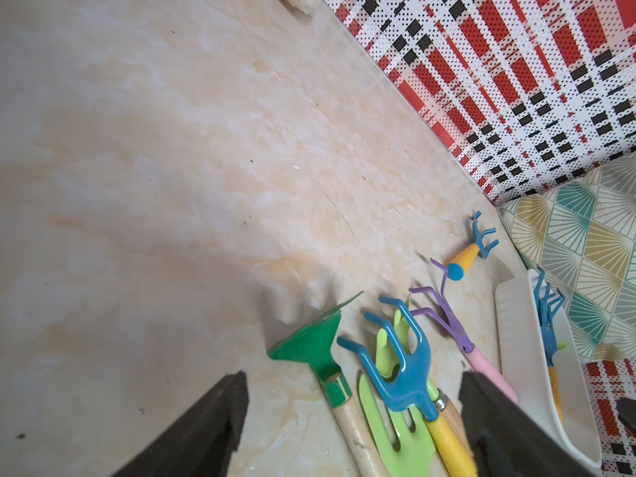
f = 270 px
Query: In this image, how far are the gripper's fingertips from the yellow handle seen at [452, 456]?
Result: Approx. 23 cm
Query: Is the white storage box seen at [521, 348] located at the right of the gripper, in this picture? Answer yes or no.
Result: Yes
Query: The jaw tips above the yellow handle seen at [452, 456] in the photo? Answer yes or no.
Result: Yes
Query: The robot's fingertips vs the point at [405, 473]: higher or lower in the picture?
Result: Higher
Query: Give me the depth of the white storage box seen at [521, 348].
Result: Approx. 39 cm
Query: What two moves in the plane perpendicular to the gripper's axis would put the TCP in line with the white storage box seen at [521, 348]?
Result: 24 cm to the right / 22 cm down
